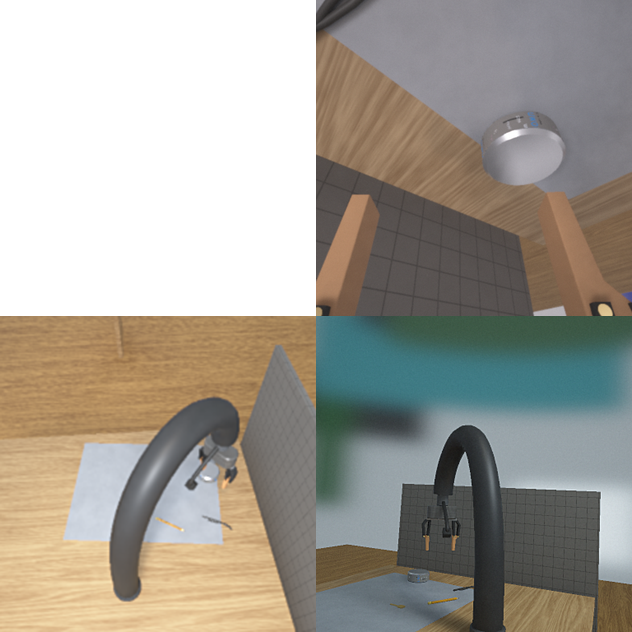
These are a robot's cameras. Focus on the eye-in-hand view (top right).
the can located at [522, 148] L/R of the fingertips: right
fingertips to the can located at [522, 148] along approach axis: 95 millimetres
